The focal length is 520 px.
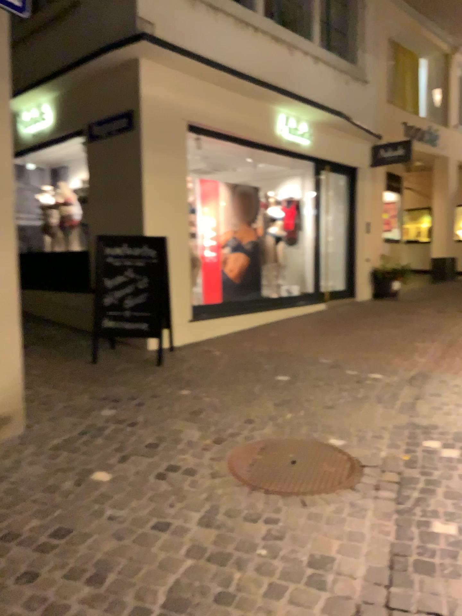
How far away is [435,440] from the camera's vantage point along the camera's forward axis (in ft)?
10.2

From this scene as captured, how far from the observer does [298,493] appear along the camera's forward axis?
2.56 meters

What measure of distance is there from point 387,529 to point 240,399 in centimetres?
182

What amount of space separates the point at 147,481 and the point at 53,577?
0.78m

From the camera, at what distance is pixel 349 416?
11.8 ft

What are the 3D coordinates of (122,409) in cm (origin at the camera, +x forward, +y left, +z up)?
(370, 76, -77)

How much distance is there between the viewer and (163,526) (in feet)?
7.41

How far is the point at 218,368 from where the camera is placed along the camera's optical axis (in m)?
4.73

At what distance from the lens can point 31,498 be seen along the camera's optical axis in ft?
8.25

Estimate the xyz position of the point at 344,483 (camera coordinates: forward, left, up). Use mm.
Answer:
(2646, -581, -930)

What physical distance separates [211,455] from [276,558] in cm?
102

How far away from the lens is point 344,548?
2094 mm

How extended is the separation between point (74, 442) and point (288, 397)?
5.36 ft

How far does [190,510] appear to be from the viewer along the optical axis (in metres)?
2.40

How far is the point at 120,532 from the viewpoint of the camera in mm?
2219

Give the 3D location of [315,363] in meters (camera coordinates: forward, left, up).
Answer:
(4.89, -0.80, -0.59)

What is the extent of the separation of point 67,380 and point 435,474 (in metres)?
2.94
